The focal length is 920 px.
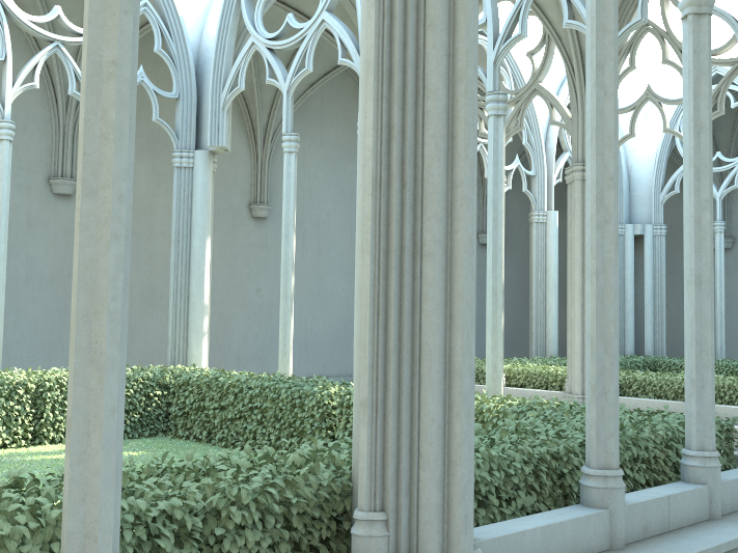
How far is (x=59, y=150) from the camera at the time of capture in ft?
53.7

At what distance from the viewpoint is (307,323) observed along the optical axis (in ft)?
68.2

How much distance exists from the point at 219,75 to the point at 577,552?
31.6 feet

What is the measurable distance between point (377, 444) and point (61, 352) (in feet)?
44.7

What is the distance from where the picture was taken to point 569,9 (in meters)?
9.15

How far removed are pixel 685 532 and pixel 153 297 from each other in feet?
44.5

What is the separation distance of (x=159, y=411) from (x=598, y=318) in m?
7.69

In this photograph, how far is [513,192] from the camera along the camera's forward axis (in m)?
26.6

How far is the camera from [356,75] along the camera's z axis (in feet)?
72.1

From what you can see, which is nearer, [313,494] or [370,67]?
[370,67]

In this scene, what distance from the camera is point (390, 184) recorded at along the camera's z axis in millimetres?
4134

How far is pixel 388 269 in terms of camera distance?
13.5ft

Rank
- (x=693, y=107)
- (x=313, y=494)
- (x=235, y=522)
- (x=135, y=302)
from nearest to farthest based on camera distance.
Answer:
(x=235, y=522)
(x=313, y=494)
(x=693, y=107)
(x=135, y=302)

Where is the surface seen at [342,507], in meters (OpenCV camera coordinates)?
(-0.13, 1.10, 4.41)

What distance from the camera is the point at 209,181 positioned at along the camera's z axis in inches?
528

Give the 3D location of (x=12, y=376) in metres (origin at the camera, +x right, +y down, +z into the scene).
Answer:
(-4.13, 1.16, 10.56)

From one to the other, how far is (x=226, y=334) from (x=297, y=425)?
30.8 ft

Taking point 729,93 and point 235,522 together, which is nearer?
point 235,522

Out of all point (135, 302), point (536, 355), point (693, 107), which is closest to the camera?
point (693, 107)

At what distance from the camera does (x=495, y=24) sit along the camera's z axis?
32.1 ft

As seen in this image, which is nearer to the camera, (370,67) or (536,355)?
(370,67)

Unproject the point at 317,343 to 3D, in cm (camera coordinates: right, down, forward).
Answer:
(-119, 153, 2099)

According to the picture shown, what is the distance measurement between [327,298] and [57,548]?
707 inches
